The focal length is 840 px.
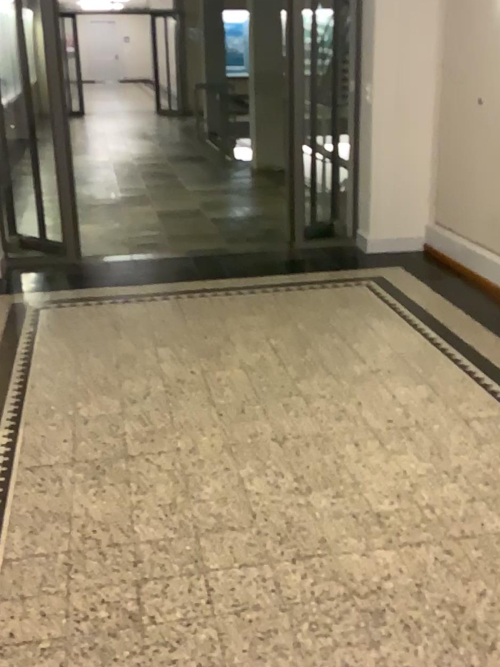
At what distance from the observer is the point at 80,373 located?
13.3ft

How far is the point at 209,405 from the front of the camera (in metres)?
3.70

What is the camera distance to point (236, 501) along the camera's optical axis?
294 cm

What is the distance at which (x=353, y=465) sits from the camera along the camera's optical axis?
3171mm

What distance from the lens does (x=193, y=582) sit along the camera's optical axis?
8.26ft

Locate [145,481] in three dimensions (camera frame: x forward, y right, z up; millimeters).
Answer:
(3085, -380, -536)

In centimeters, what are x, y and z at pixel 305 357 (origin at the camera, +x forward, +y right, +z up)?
(422, 28, -12)

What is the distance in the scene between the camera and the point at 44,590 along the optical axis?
249 cm

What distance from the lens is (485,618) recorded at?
233 cm

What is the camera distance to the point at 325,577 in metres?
2.52

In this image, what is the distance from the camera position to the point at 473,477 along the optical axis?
3056 mm

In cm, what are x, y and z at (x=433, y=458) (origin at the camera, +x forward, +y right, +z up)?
(321, 70, -47)
